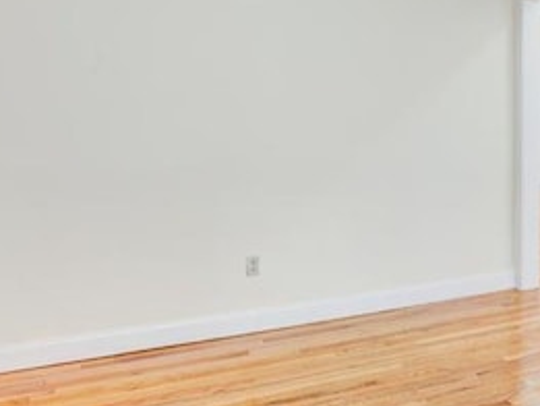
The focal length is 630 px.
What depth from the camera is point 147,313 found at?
392 centimetres

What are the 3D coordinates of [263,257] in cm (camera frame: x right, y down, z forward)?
(-1, 33, 407)

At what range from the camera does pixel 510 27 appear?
4.35 meters

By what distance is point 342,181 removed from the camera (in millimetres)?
4162

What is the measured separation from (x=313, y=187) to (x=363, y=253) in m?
0.59

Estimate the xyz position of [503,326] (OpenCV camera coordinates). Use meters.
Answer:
(1.49, 0.78, 3.90)

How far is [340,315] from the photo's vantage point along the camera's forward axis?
4.23 meters

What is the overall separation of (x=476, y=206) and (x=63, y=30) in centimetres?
294

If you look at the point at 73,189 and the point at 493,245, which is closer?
the point at 73,189

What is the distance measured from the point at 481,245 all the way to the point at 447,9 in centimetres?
175

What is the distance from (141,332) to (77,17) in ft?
5.94

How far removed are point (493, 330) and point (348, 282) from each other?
989 mm

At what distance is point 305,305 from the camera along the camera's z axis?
418 centimetres

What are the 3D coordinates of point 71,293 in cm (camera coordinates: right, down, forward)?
(-106, 48, 379)

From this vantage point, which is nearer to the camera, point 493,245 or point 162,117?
point 162,117

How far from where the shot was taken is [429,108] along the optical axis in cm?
427

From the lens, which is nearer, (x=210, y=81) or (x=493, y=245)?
(x=210, y=81)

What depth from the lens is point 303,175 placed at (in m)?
4.08

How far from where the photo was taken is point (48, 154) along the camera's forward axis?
3.65 meters

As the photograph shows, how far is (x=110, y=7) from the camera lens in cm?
361

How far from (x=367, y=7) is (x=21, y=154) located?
224 centimetres
